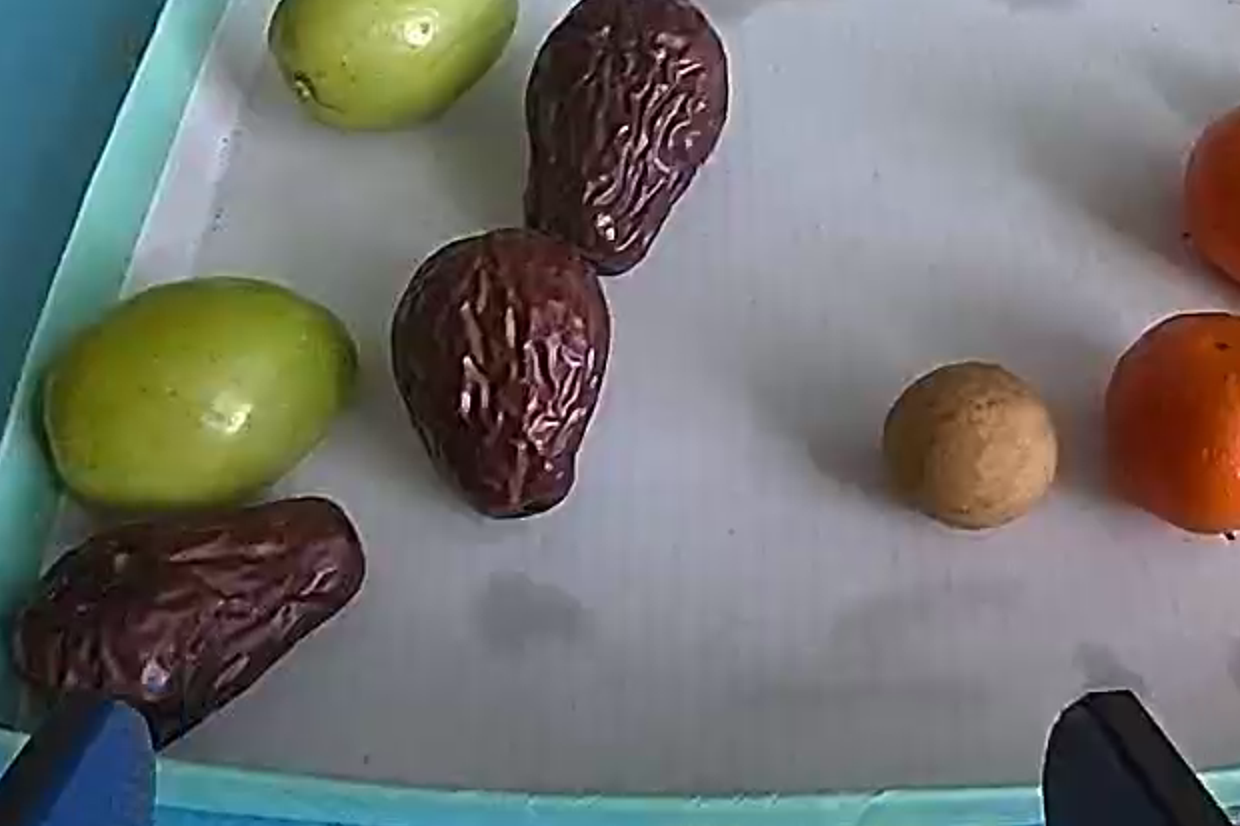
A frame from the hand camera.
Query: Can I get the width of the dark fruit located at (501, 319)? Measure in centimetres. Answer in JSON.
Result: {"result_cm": 3.2}
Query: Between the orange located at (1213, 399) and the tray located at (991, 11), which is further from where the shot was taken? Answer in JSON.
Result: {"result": "tray"}
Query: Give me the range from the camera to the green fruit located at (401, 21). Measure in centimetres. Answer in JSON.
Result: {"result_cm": 22.8}
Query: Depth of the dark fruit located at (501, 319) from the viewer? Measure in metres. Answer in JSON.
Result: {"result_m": 0.186}
